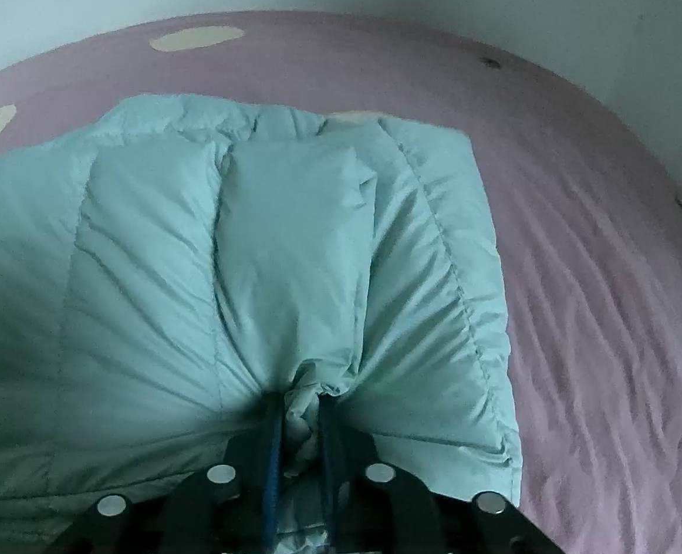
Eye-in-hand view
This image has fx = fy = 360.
What's the length of the vector from point [420, 43] to point [292, 105]?
[1] 33.2 centimetres [2] 15.2 centimetres [3] 10.3 centimetres [4] 22.4 centimetres

1

How far is point [420, 43] from me, looking through this camera?
[1] 95.4 centimetres [2] 44.8 centimetres

2

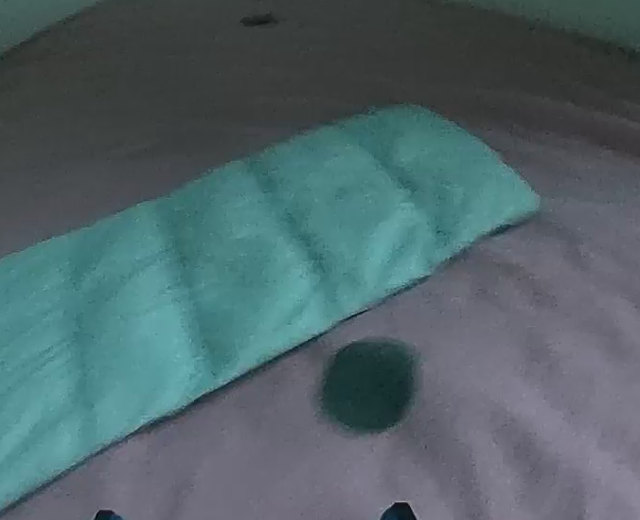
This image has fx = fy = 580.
What's the length of the vector from point [494, 8] to point [240, 330]?
[1] 21.4 centimetres [2] 94.7 centimetres [3] 45.0 centimetres [4] 10.1 centimetres

3

How far is point [60, 215] from me, looking through this camera?
[1] 66.3 centimetres [2] 32.3 centimetres

2

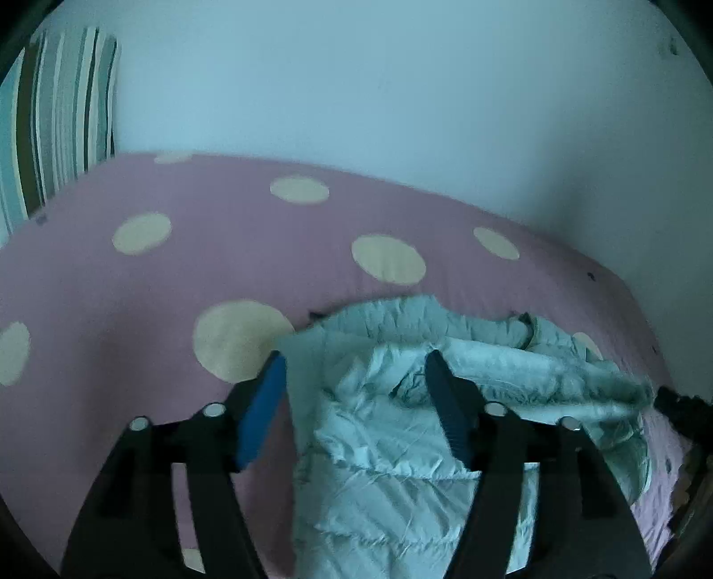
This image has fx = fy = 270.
What's the length of the vector from point [252, 414] to point [283, 315]?
[1] 20.5 centimetres [2] 42.1 centimetres [3] 10.0 centimetres [4] 86.7 centimetres

1

How far is point [588, 353] from me, looking through this camera?
[1] 32.6 centimetres [2] 68.1 centimetres

1

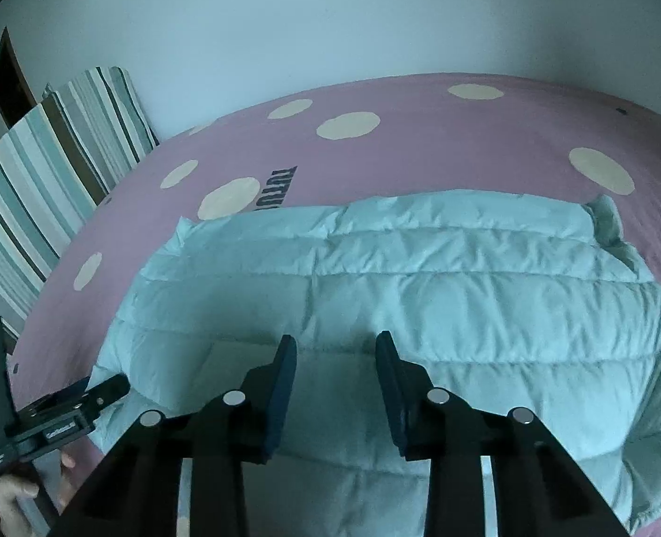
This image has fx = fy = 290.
What's the length of the vector from point [204, 121] to point [391, 321]?
[1] 46.3 centimetres [2] 93.4 centimetres

2

How far is point [253, 237] from me, looking through this camera?
[1] 11.0 centimetres [2] 23.1 centimetres

2

